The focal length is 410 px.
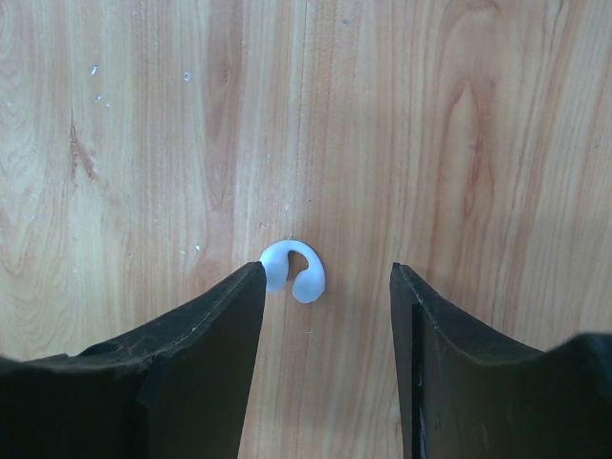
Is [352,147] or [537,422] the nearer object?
[537,422]

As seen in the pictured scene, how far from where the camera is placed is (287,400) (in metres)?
0.186

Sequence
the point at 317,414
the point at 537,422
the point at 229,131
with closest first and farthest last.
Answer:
the point at 537,422, the point at 229,131, the point at 317,414

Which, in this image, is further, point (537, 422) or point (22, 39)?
point (22, 39)

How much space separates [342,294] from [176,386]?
4.01 inches

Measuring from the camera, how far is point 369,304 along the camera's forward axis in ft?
0.549

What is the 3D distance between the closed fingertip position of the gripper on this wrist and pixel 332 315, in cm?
3.0

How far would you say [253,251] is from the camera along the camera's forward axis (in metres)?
0.174

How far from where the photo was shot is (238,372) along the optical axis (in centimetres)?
11.5

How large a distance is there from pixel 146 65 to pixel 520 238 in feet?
0.524

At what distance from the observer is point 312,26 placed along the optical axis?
14.8 cm

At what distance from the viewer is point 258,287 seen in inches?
5.60

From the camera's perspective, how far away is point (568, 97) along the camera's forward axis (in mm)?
134

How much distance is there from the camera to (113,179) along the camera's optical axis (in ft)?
0.593

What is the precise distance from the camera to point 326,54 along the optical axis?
0.490ft

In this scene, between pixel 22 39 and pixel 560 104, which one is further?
pixel 22 39

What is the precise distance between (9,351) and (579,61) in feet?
0.921

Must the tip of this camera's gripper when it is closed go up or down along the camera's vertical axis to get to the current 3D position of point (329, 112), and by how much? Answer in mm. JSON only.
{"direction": "up", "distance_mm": 61}

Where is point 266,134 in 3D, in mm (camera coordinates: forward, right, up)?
(161, -15, 37)

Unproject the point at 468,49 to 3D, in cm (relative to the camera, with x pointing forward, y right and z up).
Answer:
(13.8, 5.7, 6.3)

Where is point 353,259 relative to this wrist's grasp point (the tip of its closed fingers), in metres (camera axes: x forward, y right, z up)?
(0.015, 0.013, 0.005)

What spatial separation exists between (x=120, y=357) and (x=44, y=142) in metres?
0.150

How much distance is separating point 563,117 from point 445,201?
50 mm

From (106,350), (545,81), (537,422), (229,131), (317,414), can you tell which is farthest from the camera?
(317,414)

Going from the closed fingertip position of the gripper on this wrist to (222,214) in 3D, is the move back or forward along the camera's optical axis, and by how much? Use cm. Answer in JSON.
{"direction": "forward", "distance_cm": 2.4}

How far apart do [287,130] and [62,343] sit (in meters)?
0.152

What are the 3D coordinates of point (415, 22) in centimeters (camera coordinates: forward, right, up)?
(14.0, 3.8, 7.3)
